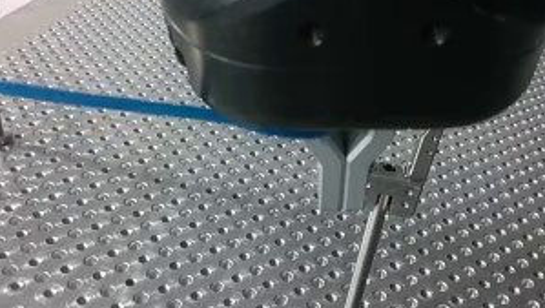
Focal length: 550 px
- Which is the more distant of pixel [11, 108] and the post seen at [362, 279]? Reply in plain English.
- Pixel [11, 108].
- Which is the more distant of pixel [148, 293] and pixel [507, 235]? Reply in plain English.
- Pixel [507, 235].
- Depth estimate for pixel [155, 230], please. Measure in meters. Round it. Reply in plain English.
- About 0.38 m from the camera.
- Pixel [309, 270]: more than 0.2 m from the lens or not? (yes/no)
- yes
